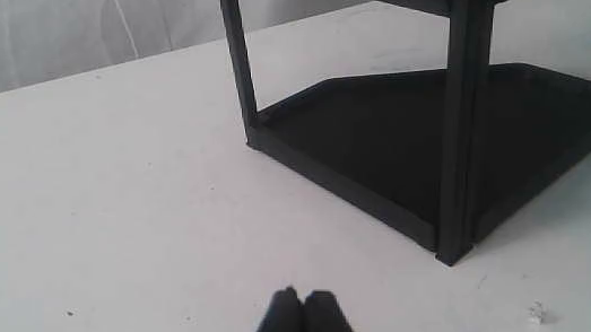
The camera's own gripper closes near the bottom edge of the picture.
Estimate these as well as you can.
the small pale crumb @ (x=537, y=315) from gripper fingertips = 22.2 cm
forward distance from fingertips along the tool axis to the black rack @ (x=455, y=162) = 18.0 cm
left or right from the gripper to the black rack @ (x=455, y=162) = right
